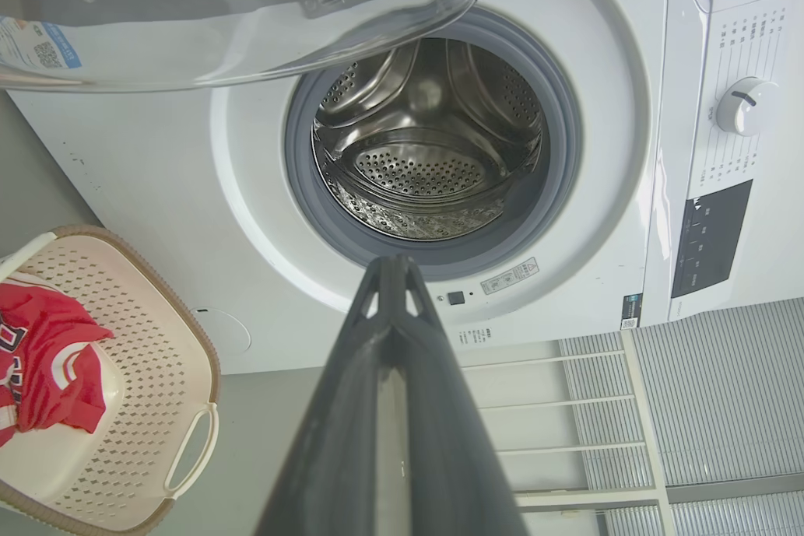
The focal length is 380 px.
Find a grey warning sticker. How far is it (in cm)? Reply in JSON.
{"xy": [524, 270], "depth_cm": 52.3}
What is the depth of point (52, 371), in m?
0.370
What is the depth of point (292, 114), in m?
0.433
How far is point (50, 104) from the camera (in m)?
0.437
